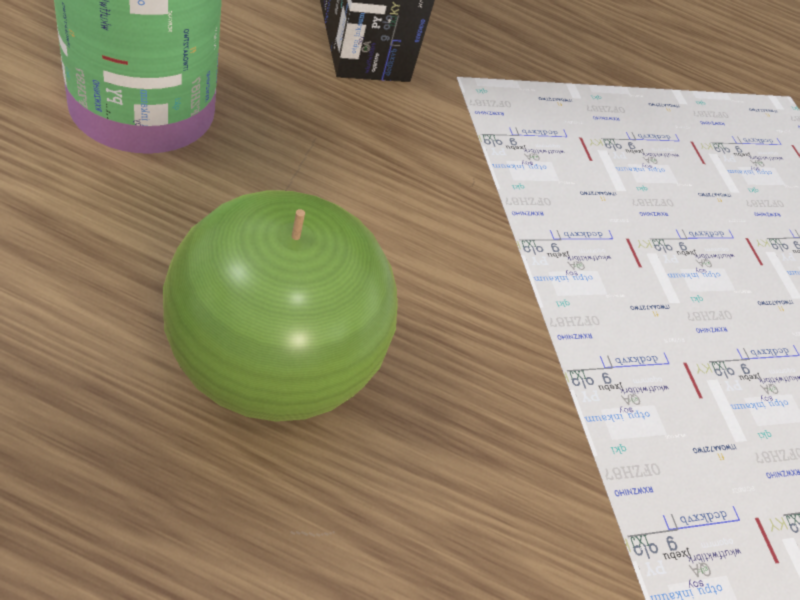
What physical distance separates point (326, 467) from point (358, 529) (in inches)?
0.90

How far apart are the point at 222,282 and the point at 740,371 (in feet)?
0.726

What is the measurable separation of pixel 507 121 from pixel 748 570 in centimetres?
22.6

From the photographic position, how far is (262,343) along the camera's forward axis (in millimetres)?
218

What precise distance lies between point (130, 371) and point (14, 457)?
0.044 m

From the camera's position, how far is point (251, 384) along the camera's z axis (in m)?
0.225

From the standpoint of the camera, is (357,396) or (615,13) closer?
(357,396)

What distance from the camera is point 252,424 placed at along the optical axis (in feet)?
0.866

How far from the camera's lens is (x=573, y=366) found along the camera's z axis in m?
0.309

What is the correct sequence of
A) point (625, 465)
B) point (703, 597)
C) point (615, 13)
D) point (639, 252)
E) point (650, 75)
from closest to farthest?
point (703, 597) < point (625, 465) < point (639, 252) < point (650, 75) < point (615, 13)

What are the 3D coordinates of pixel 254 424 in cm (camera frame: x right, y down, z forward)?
(-4.8, 4.1, 26.4)

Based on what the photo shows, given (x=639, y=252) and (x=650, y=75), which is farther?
(x=650, y=75)

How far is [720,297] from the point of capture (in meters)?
0.351

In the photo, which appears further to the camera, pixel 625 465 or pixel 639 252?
pixel 639 252

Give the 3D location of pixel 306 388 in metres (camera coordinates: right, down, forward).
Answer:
(-0.027, 0.025, 0.228)

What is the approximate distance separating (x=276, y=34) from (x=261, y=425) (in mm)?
213

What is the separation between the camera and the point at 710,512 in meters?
0.284

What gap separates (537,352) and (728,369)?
8.4cm

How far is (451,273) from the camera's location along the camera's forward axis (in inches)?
12.74

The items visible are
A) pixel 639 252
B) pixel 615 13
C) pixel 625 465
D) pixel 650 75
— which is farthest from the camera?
pixel 615 13

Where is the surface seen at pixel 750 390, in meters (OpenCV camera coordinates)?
(0.143, 0.037, 0.323)

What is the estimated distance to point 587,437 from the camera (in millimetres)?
291

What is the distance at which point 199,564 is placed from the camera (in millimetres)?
234
